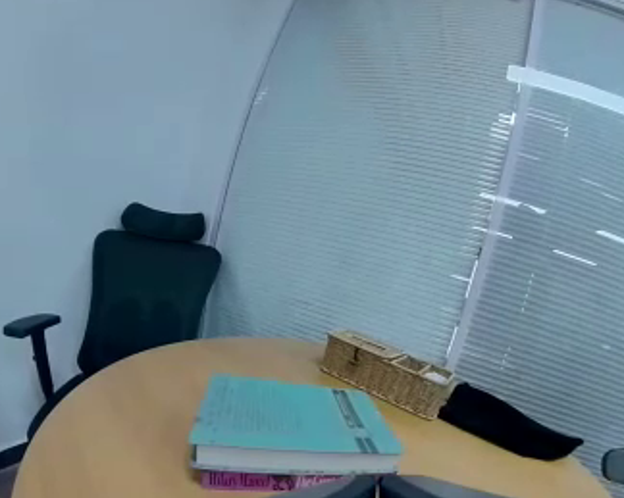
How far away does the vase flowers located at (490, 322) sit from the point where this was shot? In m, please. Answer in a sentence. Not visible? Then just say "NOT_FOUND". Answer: NOT_FOUND
Find a teal book and give the pixel. Not visible? Then just say "NOT_FOUND". Answer: (291, 422)
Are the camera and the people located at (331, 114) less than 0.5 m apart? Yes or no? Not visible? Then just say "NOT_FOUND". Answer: NOT_FOUND
